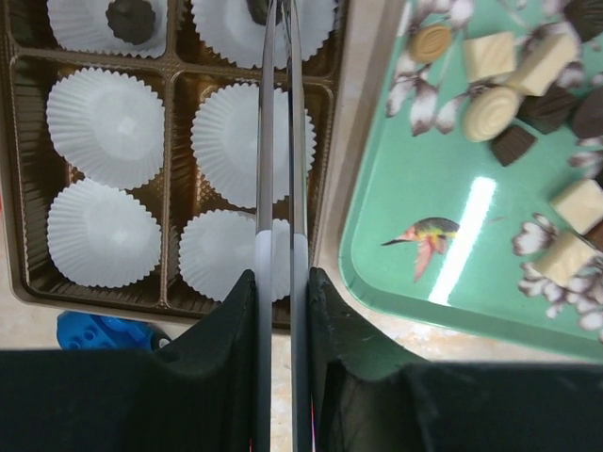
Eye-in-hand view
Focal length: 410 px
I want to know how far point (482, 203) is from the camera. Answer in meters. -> about 0.292 m
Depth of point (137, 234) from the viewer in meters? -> about 0.299 m
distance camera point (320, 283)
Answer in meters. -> about 0.126 m
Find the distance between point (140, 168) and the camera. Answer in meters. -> about 0.279 m
